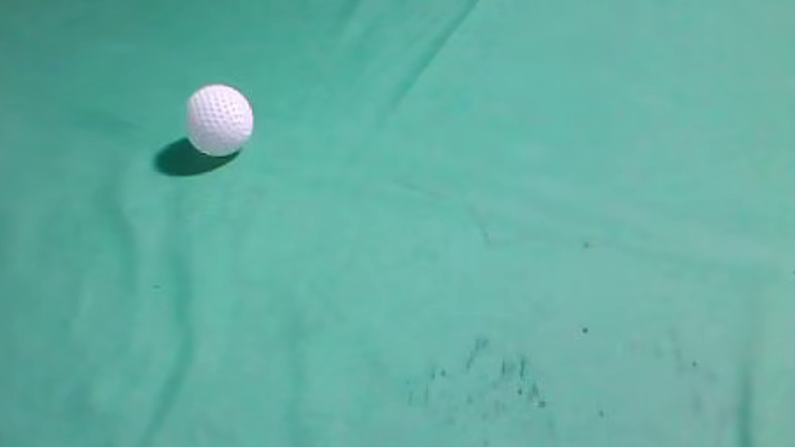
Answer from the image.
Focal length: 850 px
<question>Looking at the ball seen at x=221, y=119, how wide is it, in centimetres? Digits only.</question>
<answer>3.7</answer>
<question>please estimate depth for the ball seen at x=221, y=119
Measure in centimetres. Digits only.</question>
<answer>47.9</answer>
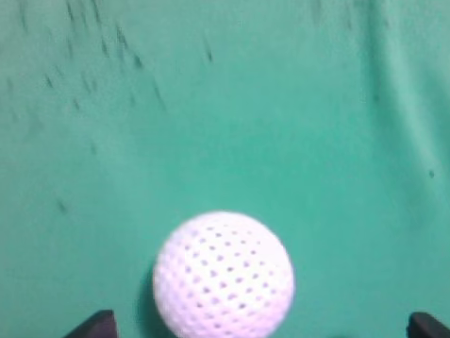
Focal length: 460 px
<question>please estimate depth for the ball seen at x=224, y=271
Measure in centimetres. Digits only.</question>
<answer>13.0</answer>
